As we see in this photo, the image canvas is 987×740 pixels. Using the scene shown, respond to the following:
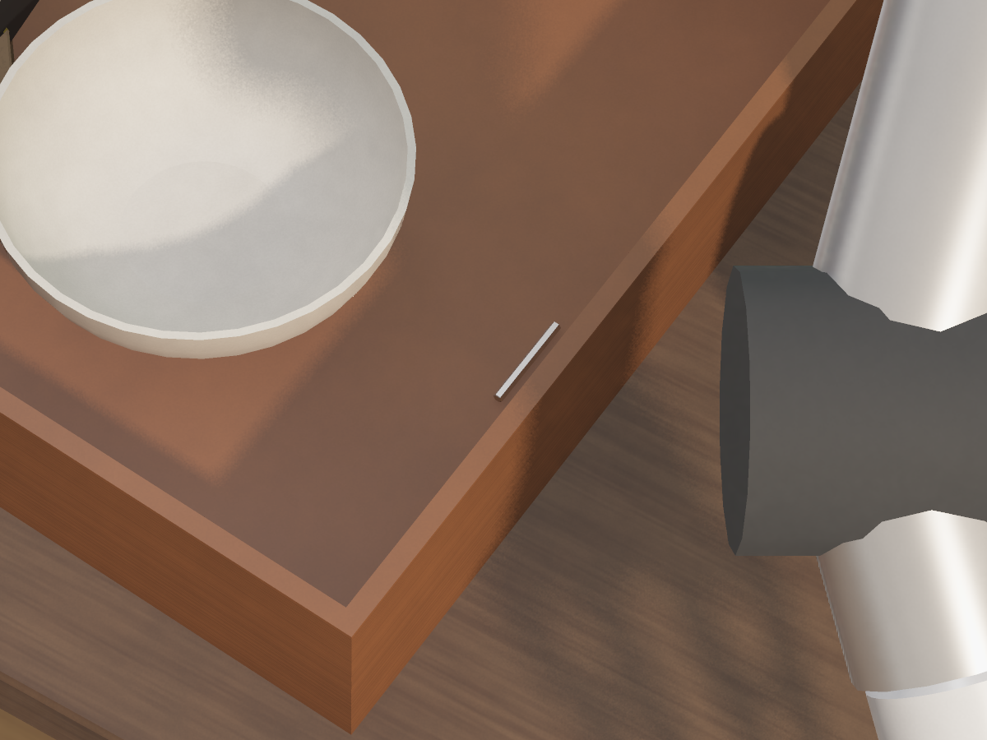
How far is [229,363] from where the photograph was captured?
127.9 centimetres

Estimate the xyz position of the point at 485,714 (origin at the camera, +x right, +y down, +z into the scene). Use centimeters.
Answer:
(-0.3, 11.7, 121.7)

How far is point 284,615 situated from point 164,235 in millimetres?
193

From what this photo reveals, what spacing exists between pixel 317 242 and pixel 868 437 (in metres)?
0.41

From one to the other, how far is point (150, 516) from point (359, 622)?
80mm

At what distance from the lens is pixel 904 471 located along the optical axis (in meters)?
0.93

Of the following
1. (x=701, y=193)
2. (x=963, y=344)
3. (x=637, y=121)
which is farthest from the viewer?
(x=637, y=121)

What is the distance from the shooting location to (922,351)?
0.93 metres

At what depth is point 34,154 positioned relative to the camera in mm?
1291

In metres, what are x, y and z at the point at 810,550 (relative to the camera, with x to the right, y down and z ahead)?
(0.085, 0.048, 0.960)

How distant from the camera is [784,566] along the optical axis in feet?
4.10

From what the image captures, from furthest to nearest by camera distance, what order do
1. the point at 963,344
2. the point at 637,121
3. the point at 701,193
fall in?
the point at 637,121 > the point at 701,193 > the point at 963,344

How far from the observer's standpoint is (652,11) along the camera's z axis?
136.4 centimetres

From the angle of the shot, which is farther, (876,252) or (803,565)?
(803,565)

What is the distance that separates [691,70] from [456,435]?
0.18 m

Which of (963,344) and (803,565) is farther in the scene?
(803,565)

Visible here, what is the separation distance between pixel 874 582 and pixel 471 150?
0.42 meters

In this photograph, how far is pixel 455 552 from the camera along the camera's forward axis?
120.3cm

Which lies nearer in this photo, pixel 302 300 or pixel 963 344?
pixel 963 344

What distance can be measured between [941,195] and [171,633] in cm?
39.4

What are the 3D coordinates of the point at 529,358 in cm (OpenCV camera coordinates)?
(1.3, -0.4, 128.1)

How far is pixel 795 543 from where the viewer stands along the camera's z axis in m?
0.95

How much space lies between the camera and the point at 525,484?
1.24 metres
